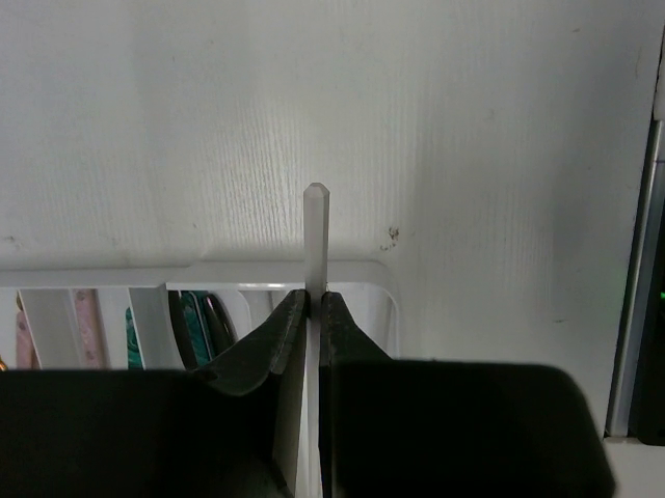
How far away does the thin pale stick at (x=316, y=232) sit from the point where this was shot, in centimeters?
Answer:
Depth: 13.2cm.
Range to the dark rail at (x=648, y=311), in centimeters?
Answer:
It's about 24.3cm away.
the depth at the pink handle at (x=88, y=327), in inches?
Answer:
Roughly 11.6in from the viewpoint.
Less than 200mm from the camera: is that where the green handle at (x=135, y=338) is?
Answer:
No
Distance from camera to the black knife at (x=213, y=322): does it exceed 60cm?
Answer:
No
